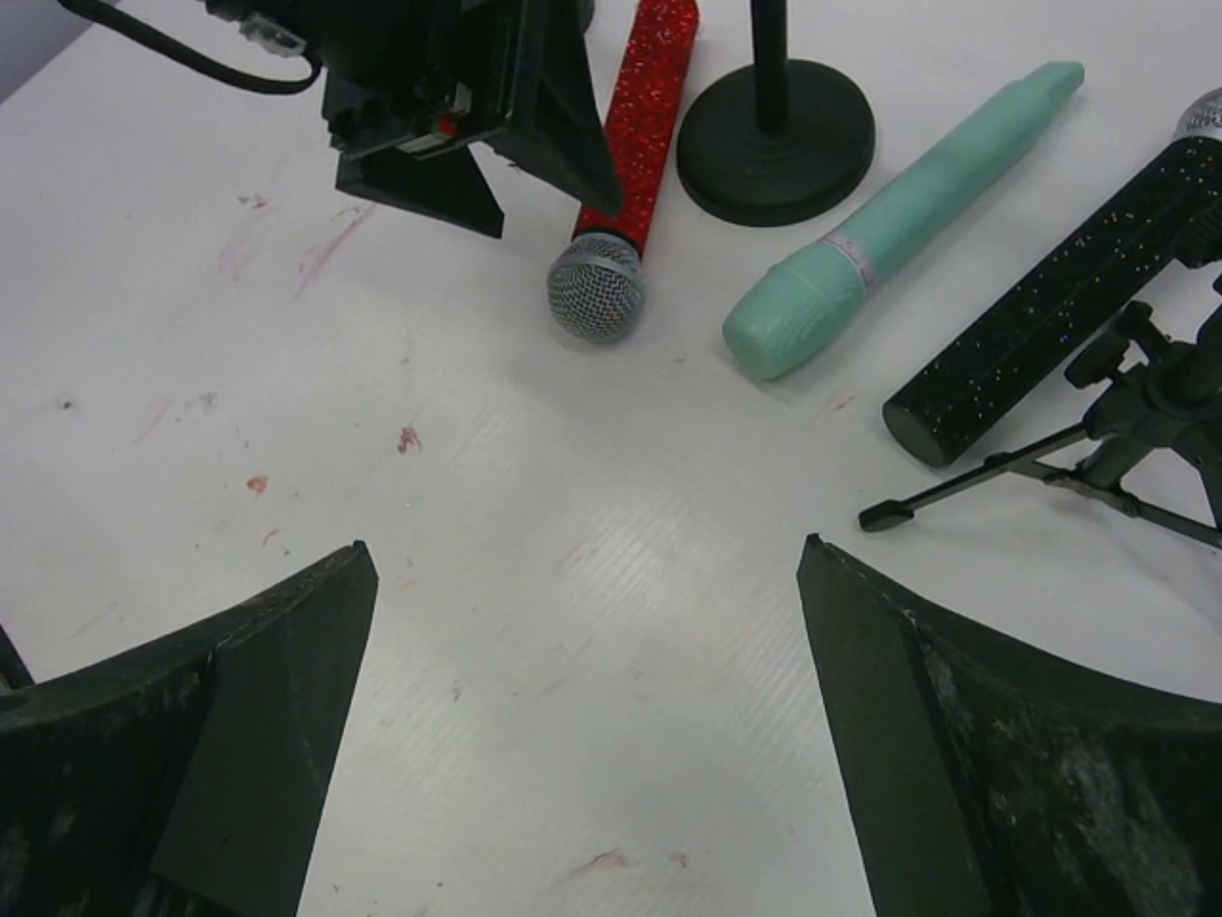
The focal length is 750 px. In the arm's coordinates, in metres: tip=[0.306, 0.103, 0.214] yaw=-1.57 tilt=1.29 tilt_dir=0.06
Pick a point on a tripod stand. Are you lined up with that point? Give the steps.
Tripod stand: pixel (1165, 402)
Where the gripper would land if lowered straight down: (696, 687)
Gap right in the picture ≈ 0.164 m
Gap up in the picture ≈ 0.069 m
Picture right, in the arm's axes = (cos(yaw), sin(yaw)) = (cos(-1.57), sin(-1.57)) = (0.001, -1.000)
Picture up, in the arm's axes = (-sin(yaw), cos(yaw)) = (1.000, 0.001)
Move = gap right * picture right + gap up * picture up = 0.164 * (0.001, -1.000) + 0.069 * (1.000, 0.001) = (0.069, -0.164) m
Goal = tip + move = (0.306, 0.103) + (0.069, -0.164) = (0.375, -0.061) m
Length of the move = sqrt(0.069^2 + (-0.164)^2) = 0.178 m
Lined up (within 0.02 m)? 0.178 >= 0.02, so no
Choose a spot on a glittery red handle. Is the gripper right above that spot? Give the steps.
Glittery red handle: pixel (642, 115)
Where the gripper would land if lowered straight down: (696, 687)
Gap right in the picture ≈ -0.010 m
Gap up in the picture ≈ 0.301 m
Picture right, in the arm's axes = (cos(yaw), sin(yaw)) = (cos(-1.57), sin(-1.57)) = (0.001, -1.000)
Picture up, in the arm's axes = (-sin(yaw), cos(yaw)) = (1.000, 0.001)
Move = gap right * picture right + gap up * picture up = -0.010 * (0.001, -1.000) + 0.301 * (1.000, 0.001) = (0.301, 0.010) m
Goal = tip + move = (0.306, 0.103) + (0.301, 0.010) = (0.607, 0.113) m
Length of the move = sqrt(0.301^2 + 0.010^2) = 0.301 m
Lined up (within 0.02 m)? 0.301 >= 0.02, so no
